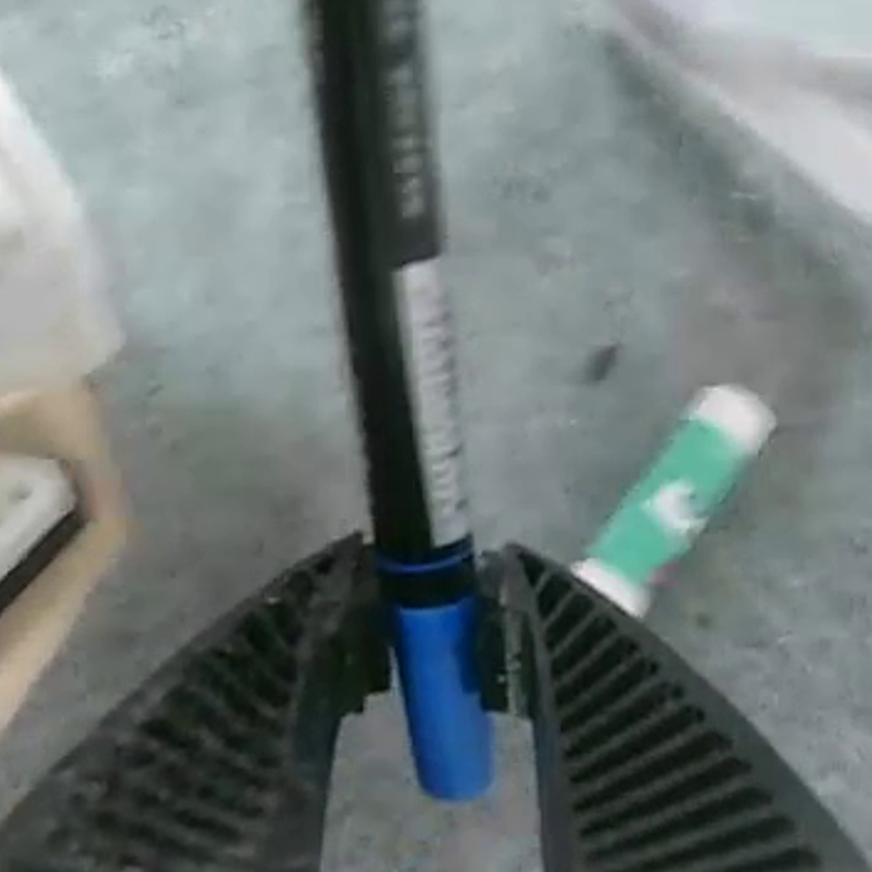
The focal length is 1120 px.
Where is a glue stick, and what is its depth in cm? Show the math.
Location: (673, 500)
Edges: (647, 472), (710, 516)
Size in the image = √((710 - 647)² + (516 - 472)²) = 77 px
True size ≈ 2.0 cm
Distance = focal length × true size / size in the image = 1120 × 2.0 / 77 = 29.1 cm
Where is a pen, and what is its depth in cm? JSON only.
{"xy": [379, 218], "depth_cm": 11.0}
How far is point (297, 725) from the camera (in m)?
0.103
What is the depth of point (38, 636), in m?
0.265
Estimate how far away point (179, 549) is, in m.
0.279
